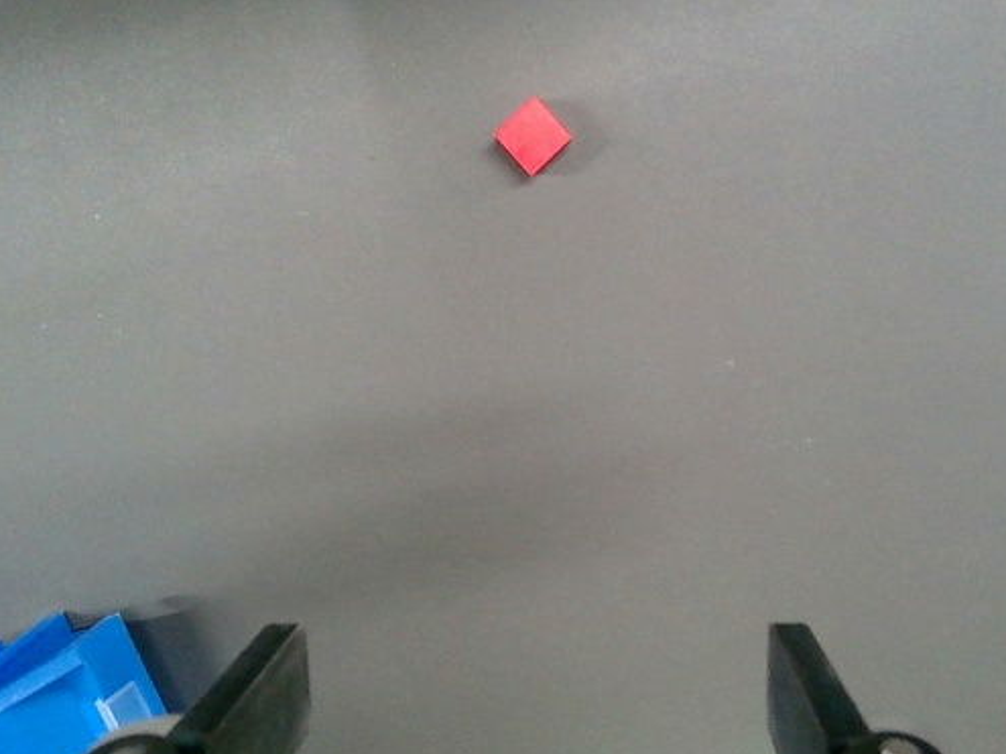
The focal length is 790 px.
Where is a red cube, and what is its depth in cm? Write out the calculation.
Position in the image: (533, 139)
Edge pixels: (511, 114), (554, 157)
Size in pixels = √((554 - 511)² + (157 - 114)²) = 61 px
Actual size ≈ 4.0 cm
Distance from the camera = focal length · actual size / size in pixels = 790 · 4.0 / 61 = 51.8 cm
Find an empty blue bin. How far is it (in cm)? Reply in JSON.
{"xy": [41, 677], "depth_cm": 53.0}
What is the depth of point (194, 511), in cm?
59.5
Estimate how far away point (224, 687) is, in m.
0.124
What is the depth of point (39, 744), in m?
0.572
